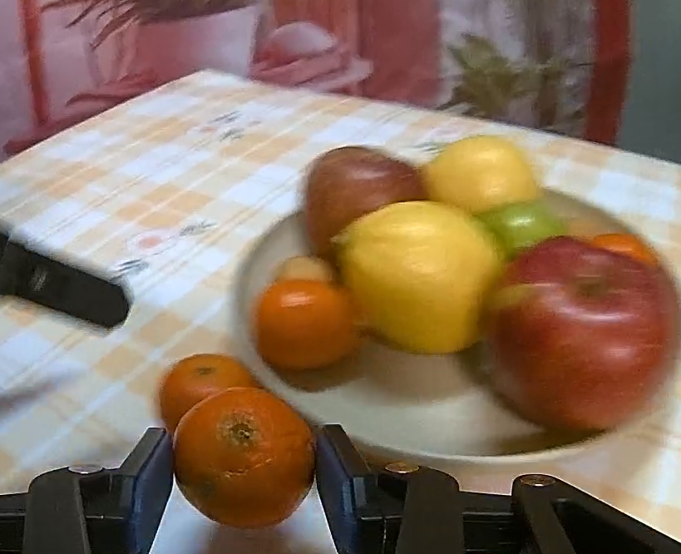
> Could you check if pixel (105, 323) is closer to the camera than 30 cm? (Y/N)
Y.
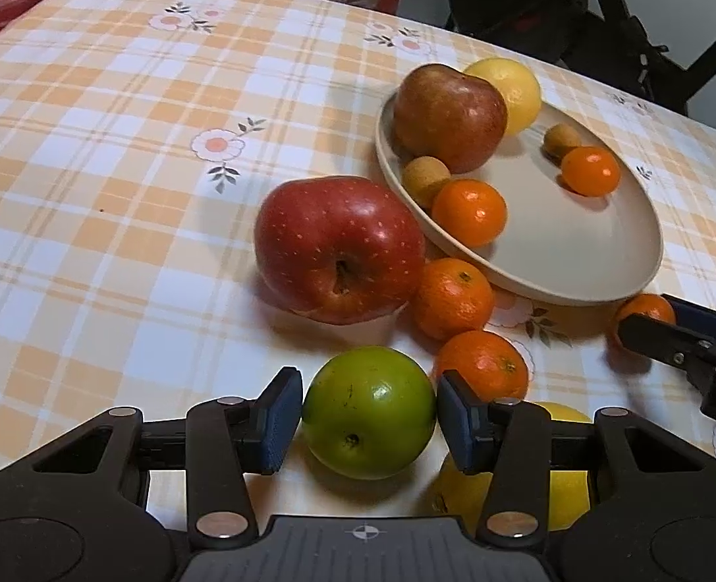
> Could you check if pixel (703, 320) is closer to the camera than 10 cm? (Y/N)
N.
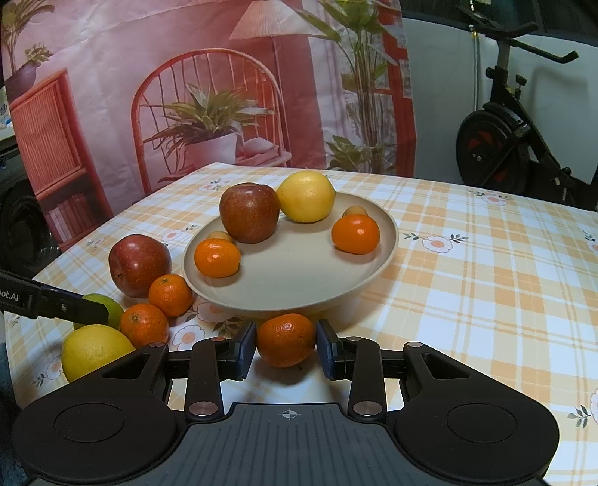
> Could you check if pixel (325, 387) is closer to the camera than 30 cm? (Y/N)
Y.
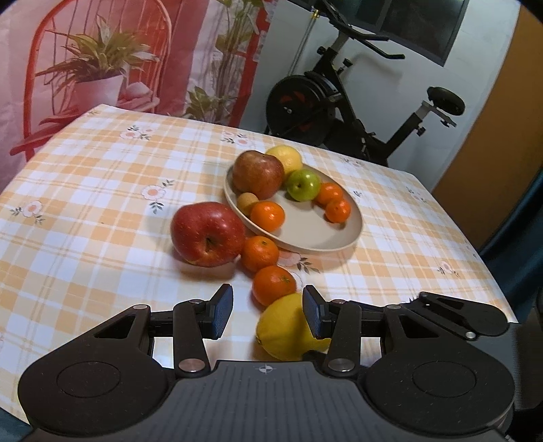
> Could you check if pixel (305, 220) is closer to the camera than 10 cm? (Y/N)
N.
